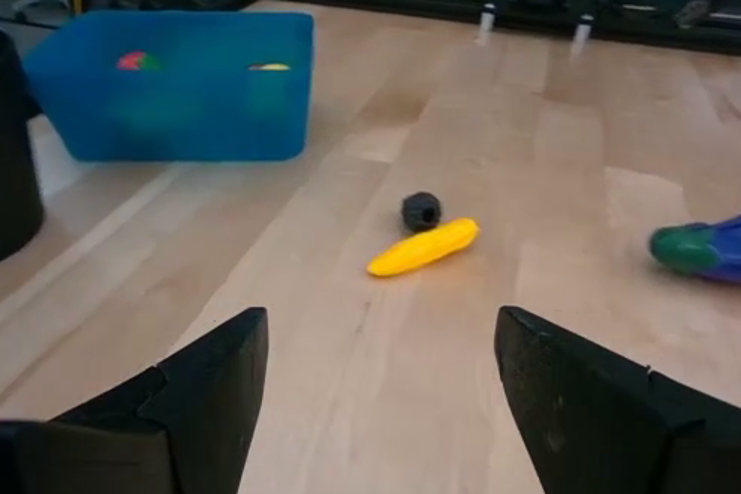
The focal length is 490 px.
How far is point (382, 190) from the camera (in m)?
0.311
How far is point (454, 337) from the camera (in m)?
0.220
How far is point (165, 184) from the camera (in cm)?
31.4
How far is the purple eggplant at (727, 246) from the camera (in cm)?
24.1
